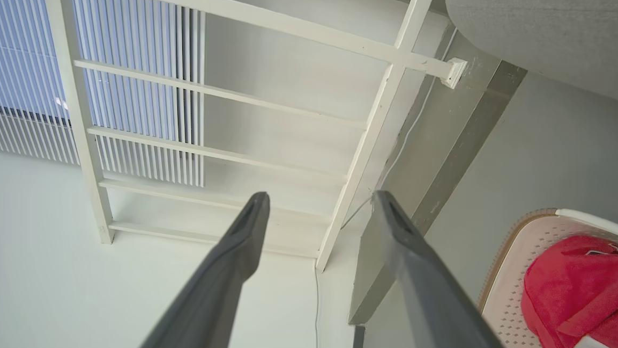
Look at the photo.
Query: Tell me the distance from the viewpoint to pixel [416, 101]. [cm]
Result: Depth: 88.9 cm.
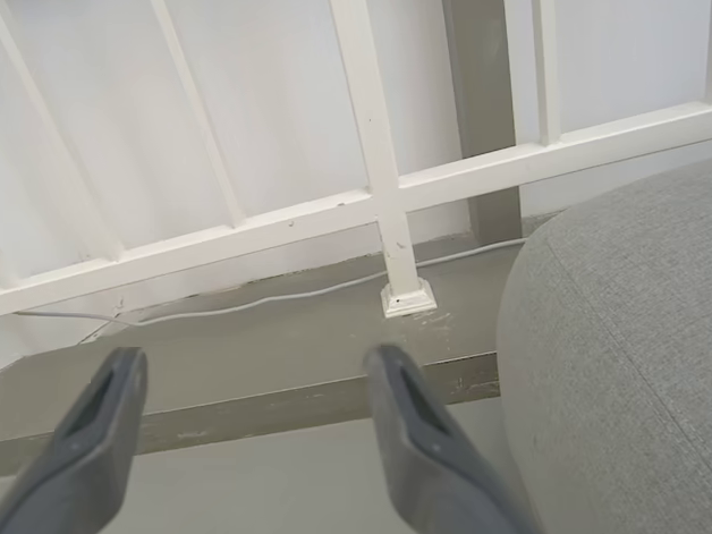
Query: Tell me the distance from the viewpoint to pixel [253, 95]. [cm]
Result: Depth: 92.7 cm.
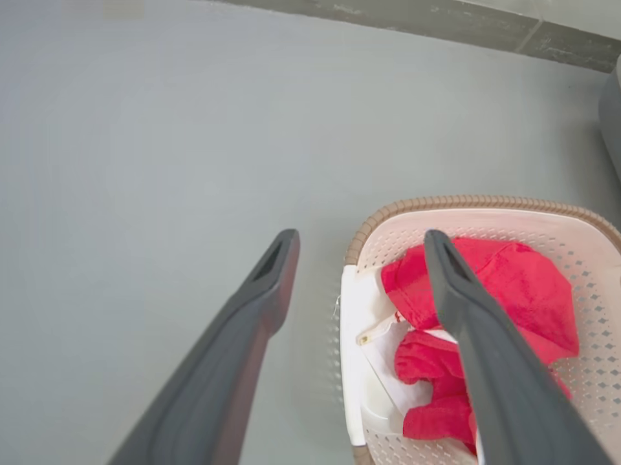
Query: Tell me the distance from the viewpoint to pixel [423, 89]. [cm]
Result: Depth: 49.3 cm.
